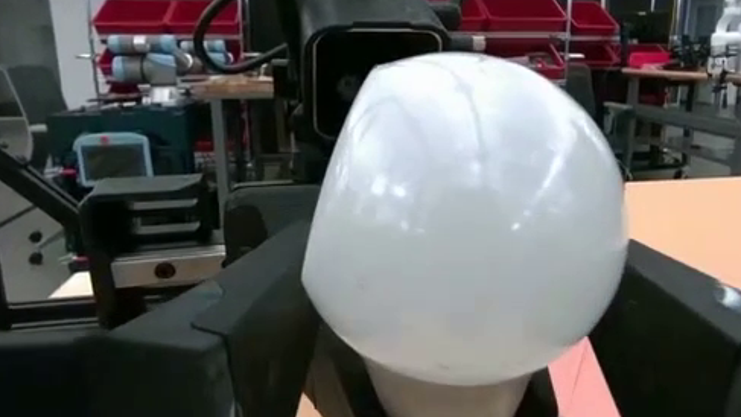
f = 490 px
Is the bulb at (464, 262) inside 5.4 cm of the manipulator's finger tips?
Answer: yes
